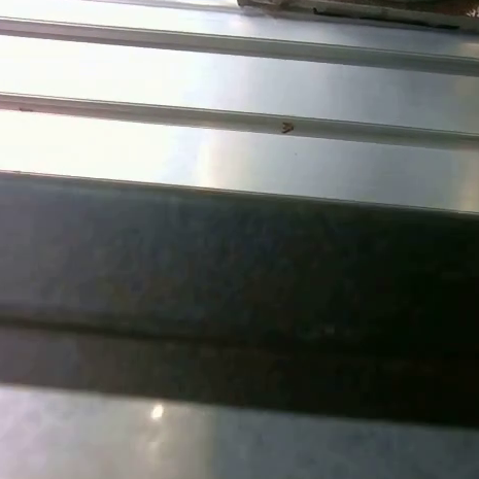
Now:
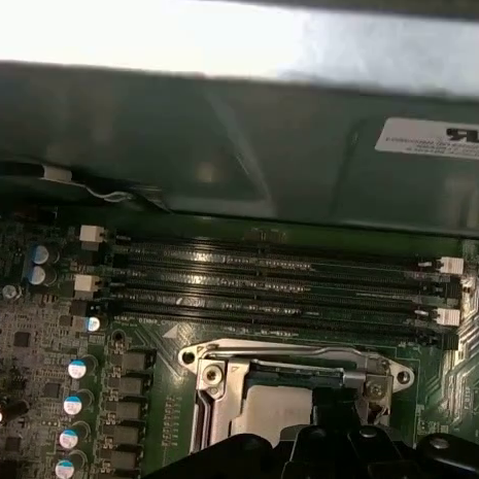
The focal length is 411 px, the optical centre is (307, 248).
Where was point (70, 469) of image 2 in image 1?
out of view
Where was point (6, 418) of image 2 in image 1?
out of view
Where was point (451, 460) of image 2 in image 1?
out of view
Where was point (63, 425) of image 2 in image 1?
out of view
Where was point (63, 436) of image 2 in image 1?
out of view
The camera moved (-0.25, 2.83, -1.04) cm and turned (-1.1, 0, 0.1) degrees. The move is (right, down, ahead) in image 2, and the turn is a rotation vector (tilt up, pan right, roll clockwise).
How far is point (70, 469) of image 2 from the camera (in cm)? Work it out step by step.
In image 1: out of view, so can't triangulate
Depth ≈ 16.7 cm
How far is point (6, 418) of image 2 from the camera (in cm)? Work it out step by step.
In image 1: out of view, so can't triangulate
Depth ≈ 16.8 cm
